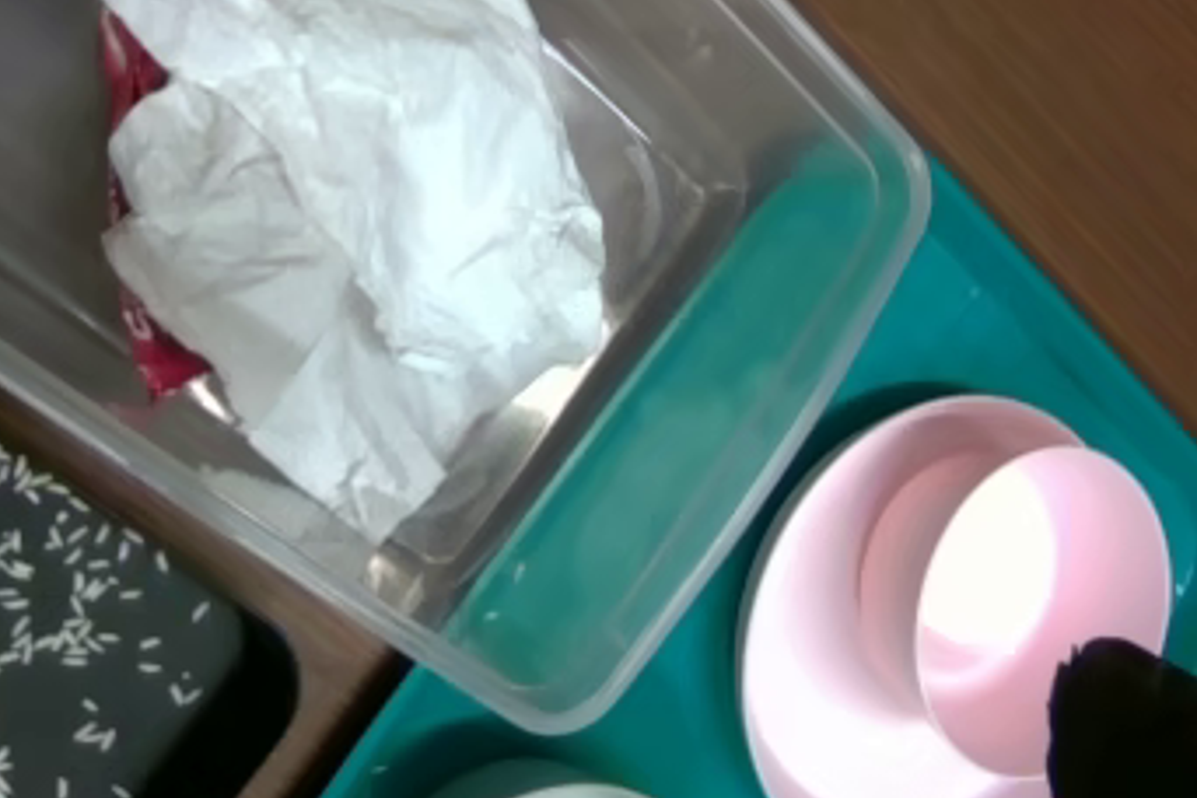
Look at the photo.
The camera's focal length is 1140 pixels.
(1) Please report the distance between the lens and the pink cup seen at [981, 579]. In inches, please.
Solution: Roughly 17.8 inches.
